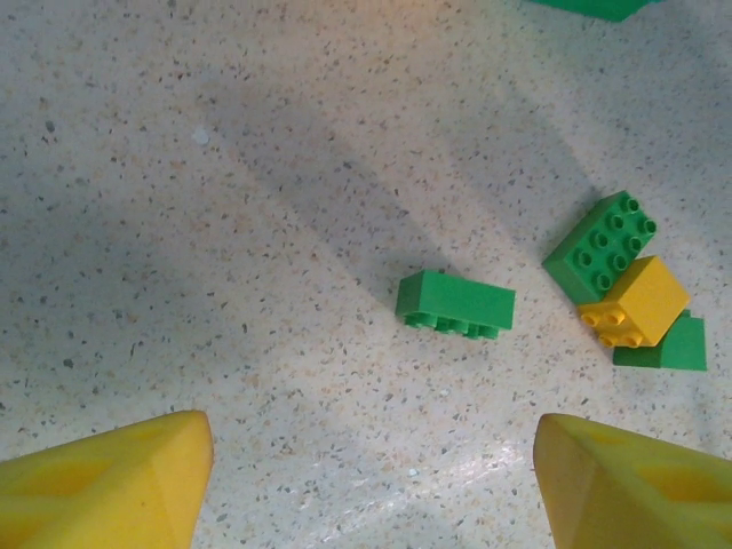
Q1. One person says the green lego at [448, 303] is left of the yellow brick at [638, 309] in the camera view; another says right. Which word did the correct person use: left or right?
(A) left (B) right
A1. A

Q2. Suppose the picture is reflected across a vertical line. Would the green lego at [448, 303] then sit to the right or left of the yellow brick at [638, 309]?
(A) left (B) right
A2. B

